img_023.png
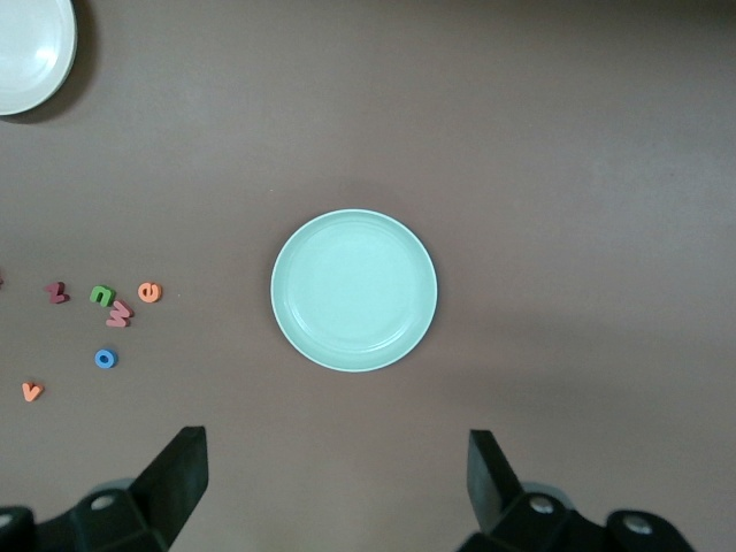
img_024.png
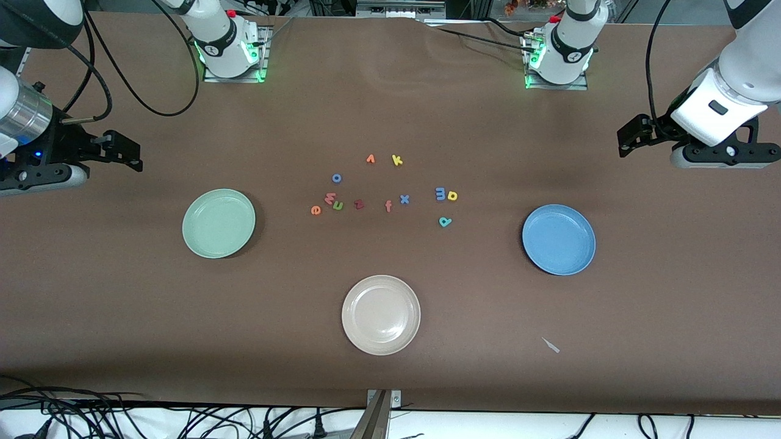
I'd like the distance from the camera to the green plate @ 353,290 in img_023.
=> The depth is 55.2 centimeters.
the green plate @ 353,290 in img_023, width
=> About 20.2 centimeters across.
